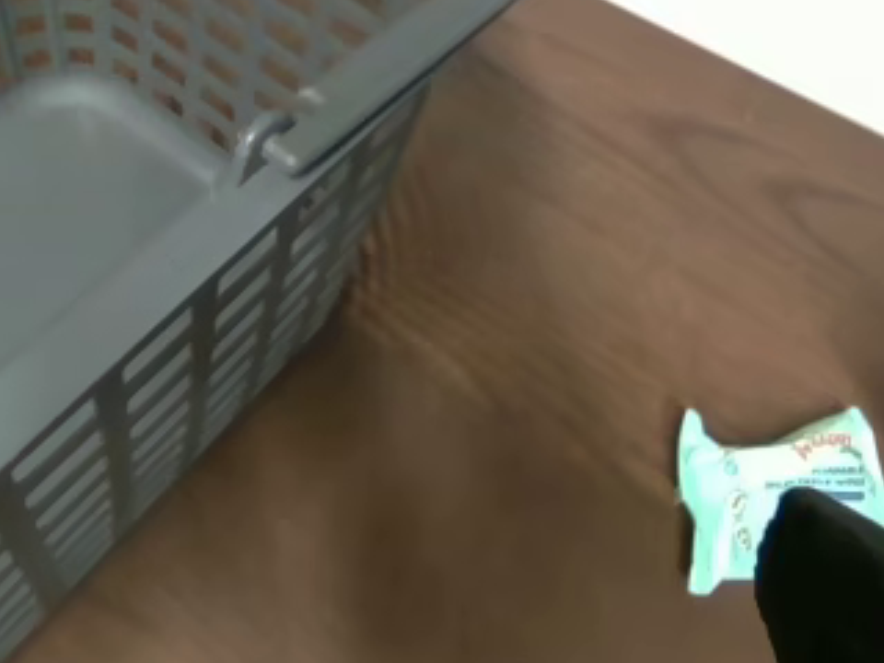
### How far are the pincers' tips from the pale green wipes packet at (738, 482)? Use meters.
0.390

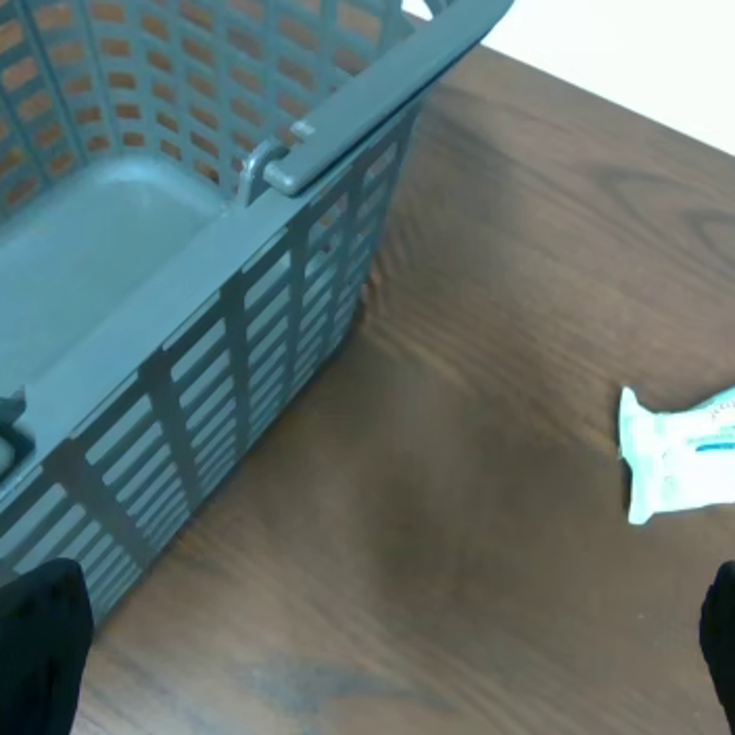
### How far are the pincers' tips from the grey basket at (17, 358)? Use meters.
0.405

